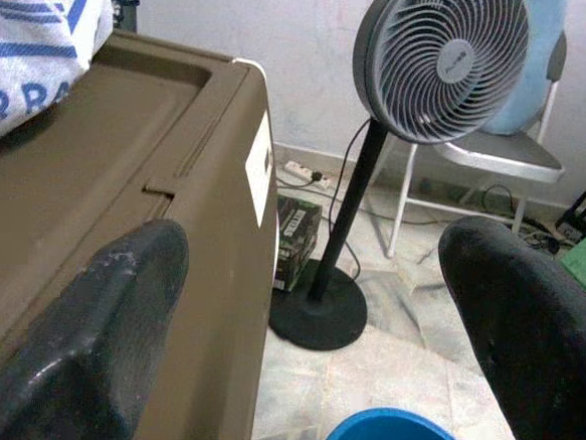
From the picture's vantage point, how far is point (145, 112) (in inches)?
9.96

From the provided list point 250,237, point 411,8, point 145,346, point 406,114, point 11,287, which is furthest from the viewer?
point 406,114

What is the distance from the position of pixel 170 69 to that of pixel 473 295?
27.5 cm

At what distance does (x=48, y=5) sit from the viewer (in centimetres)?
17.9

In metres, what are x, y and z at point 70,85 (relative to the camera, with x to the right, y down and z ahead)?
(-0.114, -0.069, 0.205)

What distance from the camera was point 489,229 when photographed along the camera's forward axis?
9.0 centimetres

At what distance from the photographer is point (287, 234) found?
1.004 metres

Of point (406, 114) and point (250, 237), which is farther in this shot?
point (406, 114)

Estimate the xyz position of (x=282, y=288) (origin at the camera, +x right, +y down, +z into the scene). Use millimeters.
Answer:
(-26, 173, 1027)

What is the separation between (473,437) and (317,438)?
1.161ft

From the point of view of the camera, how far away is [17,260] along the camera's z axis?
145 millimetres

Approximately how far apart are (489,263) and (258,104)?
0.237m

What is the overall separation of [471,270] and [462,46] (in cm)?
57.7

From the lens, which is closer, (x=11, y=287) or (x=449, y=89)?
(x=11, y=287)

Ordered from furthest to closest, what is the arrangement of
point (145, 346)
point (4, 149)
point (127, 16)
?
point (127, 16), point (4, 149), point (145, 346)

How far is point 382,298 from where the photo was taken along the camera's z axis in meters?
1.130

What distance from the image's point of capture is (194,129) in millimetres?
217

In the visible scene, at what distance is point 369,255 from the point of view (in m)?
1.248

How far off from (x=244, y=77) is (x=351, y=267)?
3.135ft

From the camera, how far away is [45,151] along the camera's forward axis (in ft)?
0.652

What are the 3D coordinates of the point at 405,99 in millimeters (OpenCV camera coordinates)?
(166, -178, 600)

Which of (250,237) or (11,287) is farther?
(250,237)

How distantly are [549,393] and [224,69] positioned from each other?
282 millimetres
